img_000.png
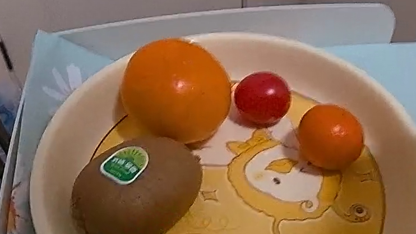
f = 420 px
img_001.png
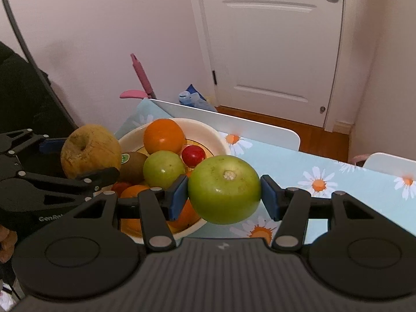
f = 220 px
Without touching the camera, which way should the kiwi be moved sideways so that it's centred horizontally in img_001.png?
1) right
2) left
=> 1) right
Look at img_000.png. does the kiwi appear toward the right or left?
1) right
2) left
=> 2) left
